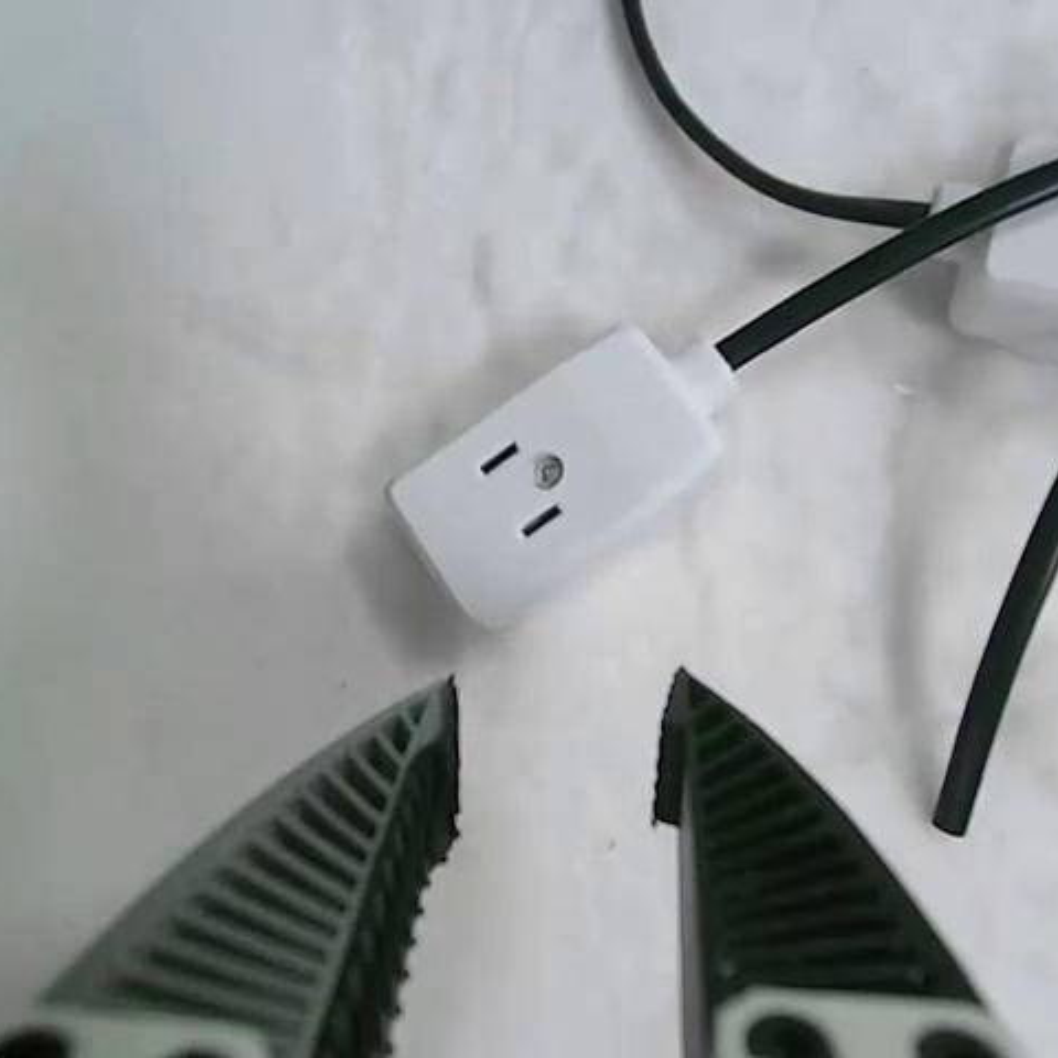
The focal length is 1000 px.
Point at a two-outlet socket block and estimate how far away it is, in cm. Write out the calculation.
Location: (607, 439)
Edges: (519, 395), (623, 540)
Size in pixels = √((623 − 519)² + (540 − 395)²) = 178 px
Real size ≈ 2.5 cm
Distance = focal length × real size ÷ size in pixels = 1000 × 2.5 ÷ 178 = 14.0 cm
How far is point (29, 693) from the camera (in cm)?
16.4
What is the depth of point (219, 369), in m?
0.16
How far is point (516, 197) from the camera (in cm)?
15.8
